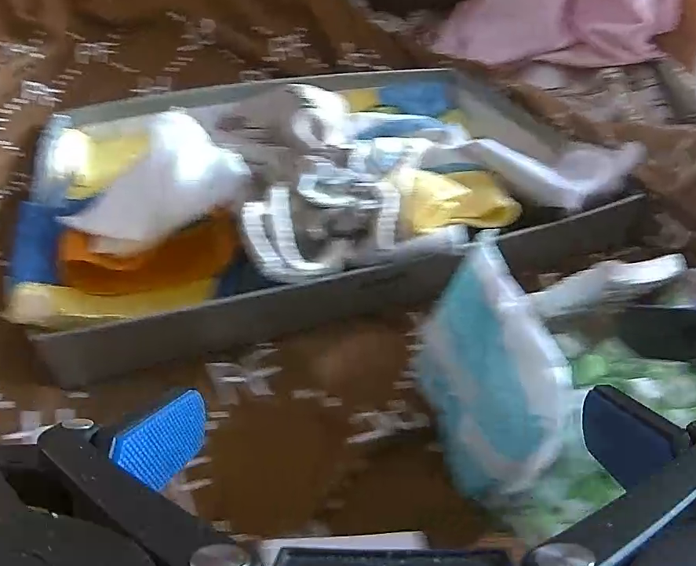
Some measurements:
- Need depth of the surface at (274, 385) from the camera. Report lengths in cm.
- 26.0 centimeters
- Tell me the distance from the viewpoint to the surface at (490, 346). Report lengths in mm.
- 203 millimeters
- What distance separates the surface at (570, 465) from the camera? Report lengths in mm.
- 178 millimeters
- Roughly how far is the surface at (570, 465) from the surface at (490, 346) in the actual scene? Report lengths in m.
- 0.051 meters
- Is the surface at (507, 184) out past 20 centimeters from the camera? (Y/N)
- Y
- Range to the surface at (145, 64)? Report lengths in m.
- 0.484 meters
